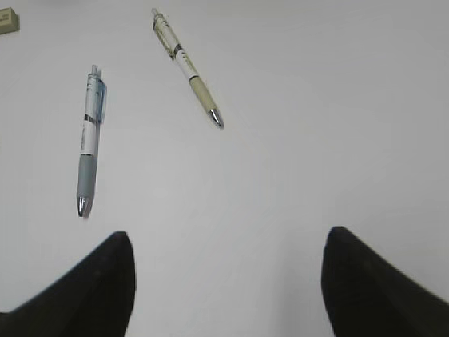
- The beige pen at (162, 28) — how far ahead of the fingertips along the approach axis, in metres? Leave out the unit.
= 0.31
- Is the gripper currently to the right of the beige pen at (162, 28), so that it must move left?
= Yes.
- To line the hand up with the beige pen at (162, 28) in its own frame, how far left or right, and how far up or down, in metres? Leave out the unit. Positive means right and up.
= (-0.06, 0.05)
